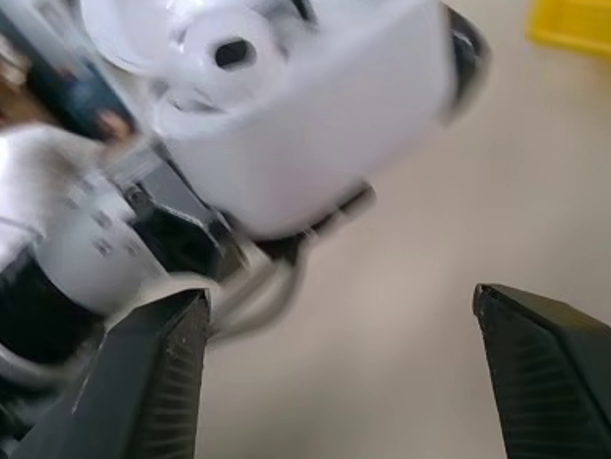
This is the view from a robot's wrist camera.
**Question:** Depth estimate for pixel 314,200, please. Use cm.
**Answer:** About 13.0 cm

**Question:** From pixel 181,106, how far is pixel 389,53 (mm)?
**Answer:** About 38 mm

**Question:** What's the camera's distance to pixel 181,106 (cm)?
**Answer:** About 11.5 cm

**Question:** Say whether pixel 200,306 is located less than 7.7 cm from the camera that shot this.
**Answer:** No

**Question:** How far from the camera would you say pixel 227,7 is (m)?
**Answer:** About 0.112 m

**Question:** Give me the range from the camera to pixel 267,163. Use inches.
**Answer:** About 4.7 in

